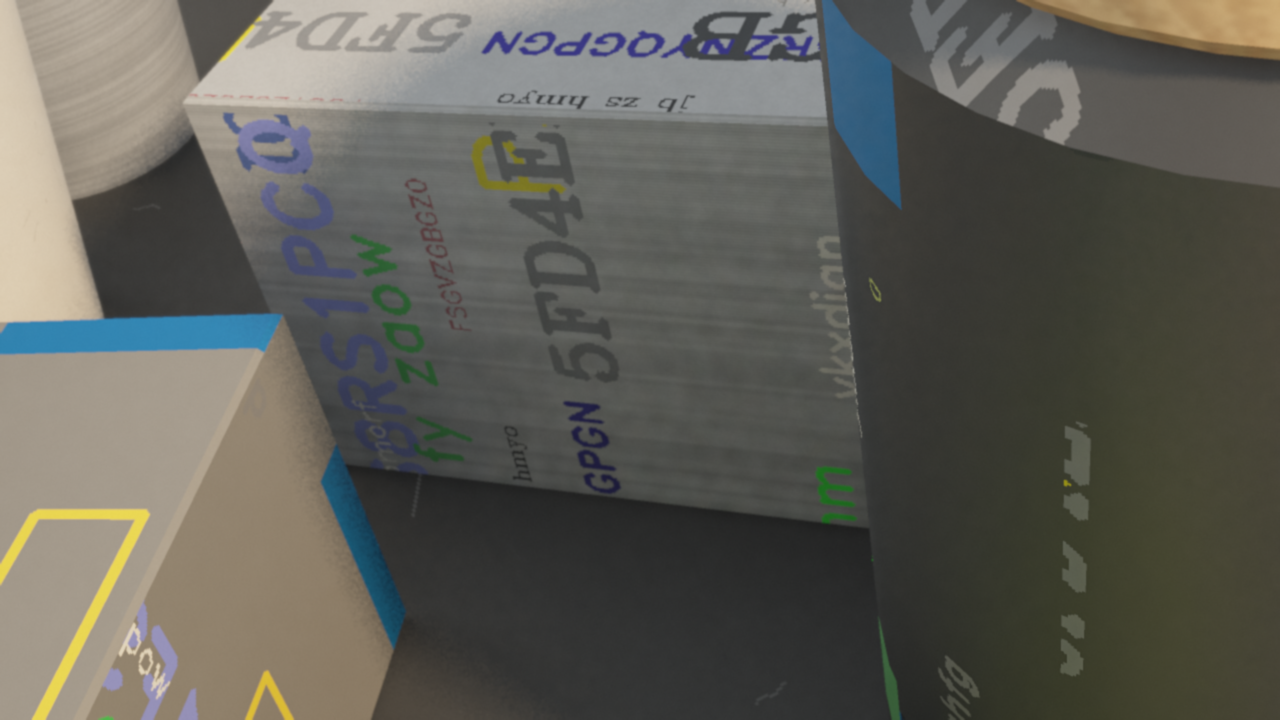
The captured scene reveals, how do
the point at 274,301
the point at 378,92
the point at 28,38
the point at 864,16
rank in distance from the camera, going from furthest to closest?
the point at 28,38 → the point at 274,301 → the point at 378,92 → the point at 864,16

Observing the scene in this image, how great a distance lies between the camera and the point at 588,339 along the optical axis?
23.4 centimetres

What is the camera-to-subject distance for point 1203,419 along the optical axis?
0.102 m

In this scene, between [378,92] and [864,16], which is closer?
[864,16]

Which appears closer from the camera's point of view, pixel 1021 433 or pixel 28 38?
pixel 1021 433

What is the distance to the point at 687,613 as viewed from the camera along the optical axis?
9.36 inches

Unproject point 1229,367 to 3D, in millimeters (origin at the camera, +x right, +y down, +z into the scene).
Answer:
(37, 0, 99)

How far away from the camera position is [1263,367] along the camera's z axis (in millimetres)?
97

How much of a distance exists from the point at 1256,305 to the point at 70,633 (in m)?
0.128

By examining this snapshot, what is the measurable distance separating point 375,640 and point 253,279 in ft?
0.373

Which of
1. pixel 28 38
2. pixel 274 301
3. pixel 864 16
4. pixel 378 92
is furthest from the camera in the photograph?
pixel 28 38

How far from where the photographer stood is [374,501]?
0.268m

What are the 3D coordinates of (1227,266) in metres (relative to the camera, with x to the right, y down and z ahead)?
(0.035, -0.006, 0.094)

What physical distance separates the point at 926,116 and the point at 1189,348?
2.3 cm

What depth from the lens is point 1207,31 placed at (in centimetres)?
8.8

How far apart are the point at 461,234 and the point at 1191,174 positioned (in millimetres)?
148

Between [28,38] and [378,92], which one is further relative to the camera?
[28,38]

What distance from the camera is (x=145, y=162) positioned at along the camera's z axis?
1.183 feet

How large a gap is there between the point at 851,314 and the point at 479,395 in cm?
12.1

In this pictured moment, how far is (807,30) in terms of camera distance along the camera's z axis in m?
0.211

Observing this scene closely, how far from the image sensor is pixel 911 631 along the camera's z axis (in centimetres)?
15.1

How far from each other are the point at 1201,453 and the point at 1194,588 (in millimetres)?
14

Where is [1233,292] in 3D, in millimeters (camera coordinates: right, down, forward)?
(36, -4, 95)
